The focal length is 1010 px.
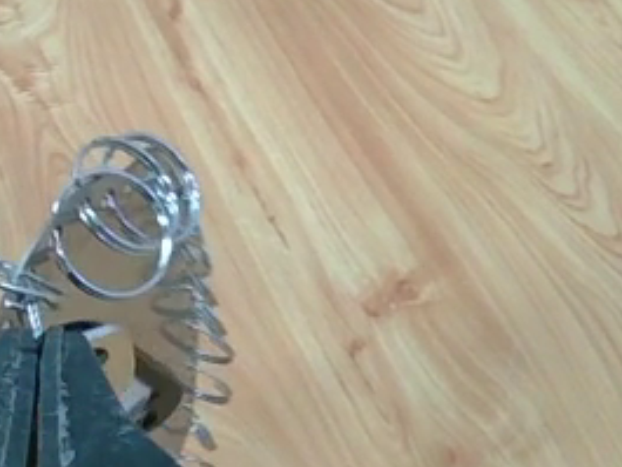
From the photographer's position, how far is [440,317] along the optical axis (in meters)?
0.473

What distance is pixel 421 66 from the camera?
546 mm

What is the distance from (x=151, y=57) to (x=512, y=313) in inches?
9.01

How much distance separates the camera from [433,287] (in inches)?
18.88

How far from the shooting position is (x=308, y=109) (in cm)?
53.3

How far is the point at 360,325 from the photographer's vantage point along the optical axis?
0.470 m

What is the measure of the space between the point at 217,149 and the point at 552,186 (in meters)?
0.156

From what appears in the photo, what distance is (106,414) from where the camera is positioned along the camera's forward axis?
105mm

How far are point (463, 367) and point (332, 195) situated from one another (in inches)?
4.05

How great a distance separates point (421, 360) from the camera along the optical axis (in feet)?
1.514

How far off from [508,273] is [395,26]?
15.3 centimetres

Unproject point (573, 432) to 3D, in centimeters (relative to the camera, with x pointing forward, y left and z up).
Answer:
(44.7, -10.1, -8.1)

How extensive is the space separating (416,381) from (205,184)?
0.459ft

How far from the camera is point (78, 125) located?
0.528 m

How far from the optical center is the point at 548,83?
54.0cm

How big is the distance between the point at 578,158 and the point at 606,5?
9.7 cm

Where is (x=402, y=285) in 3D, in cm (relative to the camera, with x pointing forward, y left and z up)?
(48.1, -3.8, -2.3)

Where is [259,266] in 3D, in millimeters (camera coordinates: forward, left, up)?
(484, 26, -15)
